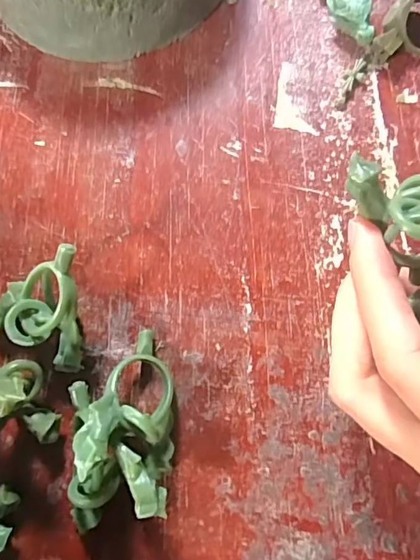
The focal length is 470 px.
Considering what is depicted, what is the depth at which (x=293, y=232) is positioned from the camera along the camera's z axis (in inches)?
7.08

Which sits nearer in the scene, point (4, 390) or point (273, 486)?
point (4, 390)

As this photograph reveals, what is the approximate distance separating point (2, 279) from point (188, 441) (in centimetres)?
9.2

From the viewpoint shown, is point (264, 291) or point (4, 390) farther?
point (264, 291)

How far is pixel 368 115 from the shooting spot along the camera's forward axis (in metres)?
0.181

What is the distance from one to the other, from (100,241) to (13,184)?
42 millimetres

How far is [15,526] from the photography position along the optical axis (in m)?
0.177

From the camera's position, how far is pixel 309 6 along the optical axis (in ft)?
0.609

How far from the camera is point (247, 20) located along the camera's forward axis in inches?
7.40

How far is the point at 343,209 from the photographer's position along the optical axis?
0.586 ft

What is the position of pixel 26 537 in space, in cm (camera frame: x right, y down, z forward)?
(-6.1, 8.6, 17.9)

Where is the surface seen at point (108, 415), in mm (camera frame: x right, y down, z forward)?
(-31, 41, 158)

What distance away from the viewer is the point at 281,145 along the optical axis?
0.183 metres

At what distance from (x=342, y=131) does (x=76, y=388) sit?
0.138m

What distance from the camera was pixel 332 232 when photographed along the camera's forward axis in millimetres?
179

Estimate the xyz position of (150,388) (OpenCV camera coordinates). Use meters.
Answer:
(-0.021, 0.038, 0.180)

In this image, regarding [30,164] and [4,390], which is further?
[30,164]

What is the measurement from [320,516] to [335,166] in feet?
0.415

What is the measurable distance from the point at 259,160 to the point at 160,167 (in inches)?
1.56

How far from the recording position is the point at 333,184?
18.0cm

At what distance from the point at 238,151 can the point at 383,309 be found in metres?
0.090
